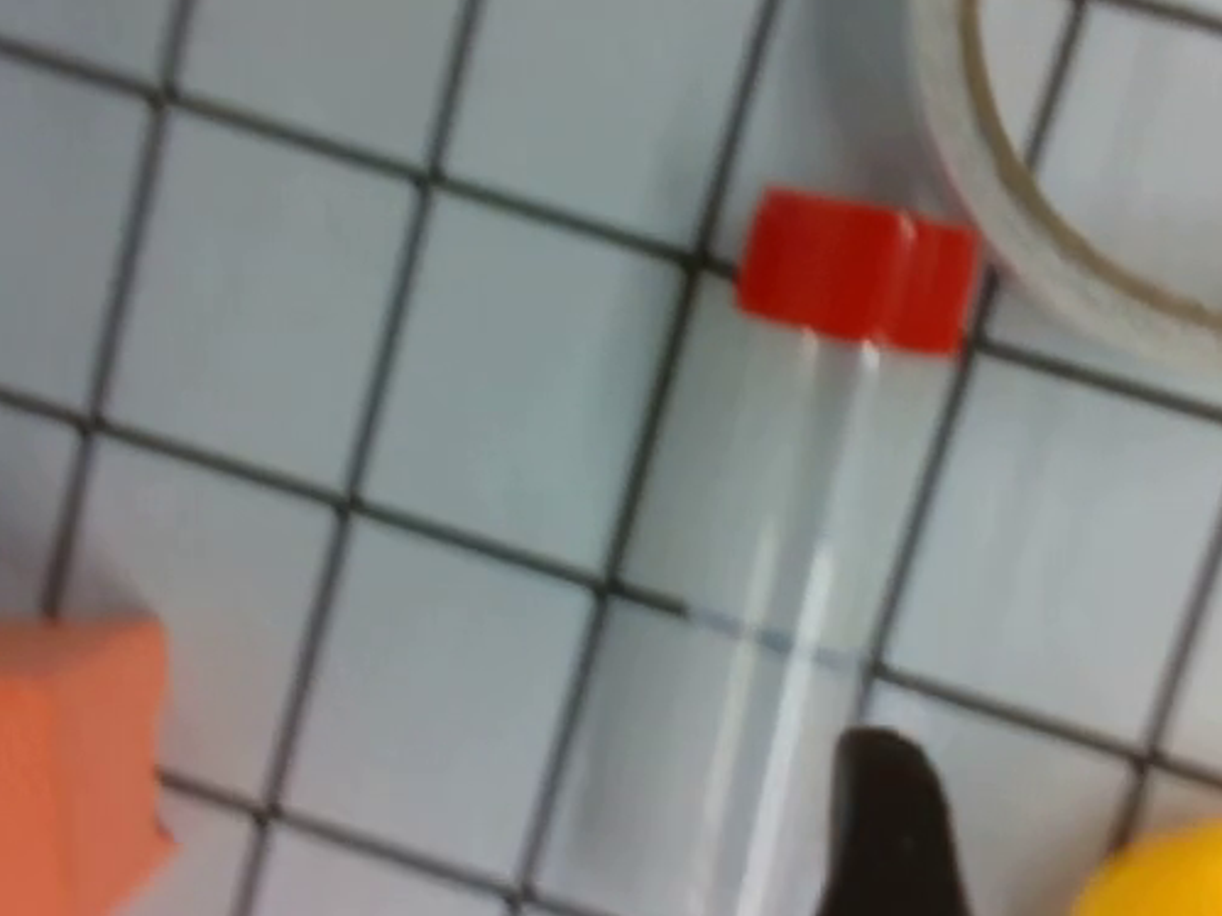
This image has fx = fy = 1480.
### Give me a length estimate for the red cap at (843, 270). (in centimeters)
about 2.8 centimeters

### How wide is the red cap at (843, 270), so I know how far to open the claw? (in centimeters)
about 1.6 centimeters

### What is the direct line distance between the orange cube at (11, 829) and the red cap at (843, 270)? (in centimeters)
about 12.4 centimeters

